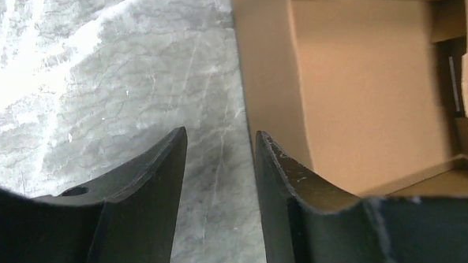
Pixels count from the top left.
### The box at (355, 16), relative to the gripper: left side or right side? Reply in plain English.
From the hand's current position, the box at (355, 16) is to the right.

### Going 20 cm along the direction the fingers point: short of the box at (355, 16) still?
No.

